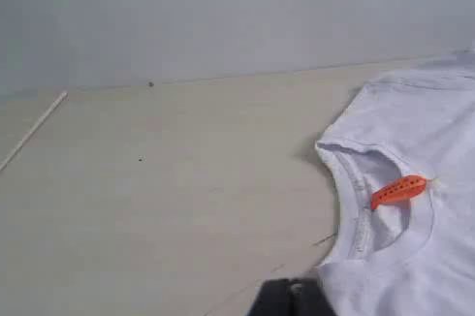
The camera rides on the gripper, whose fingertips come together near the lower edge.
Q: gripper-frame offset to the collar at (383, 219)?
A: right by 7.9 cm, down by 8.9 cm and forward by 25.5 cm
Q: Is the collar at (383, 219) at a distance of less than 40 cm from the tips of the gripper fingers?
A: yes
